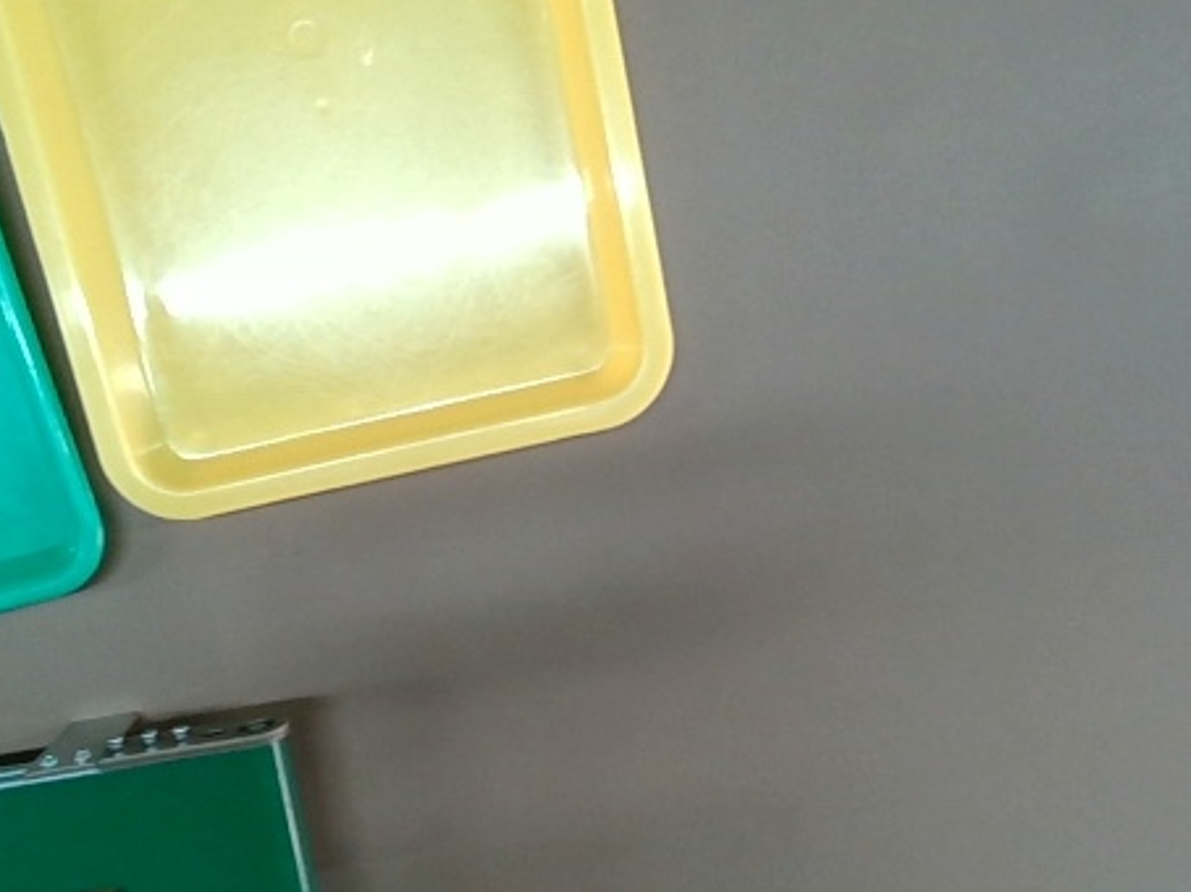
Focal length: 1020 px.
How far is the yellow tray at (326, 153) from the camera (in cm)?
44.4
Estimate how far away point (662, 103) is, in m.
0.464
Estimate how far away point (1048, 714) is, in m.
0.538
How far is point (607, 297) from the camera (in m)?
0.479
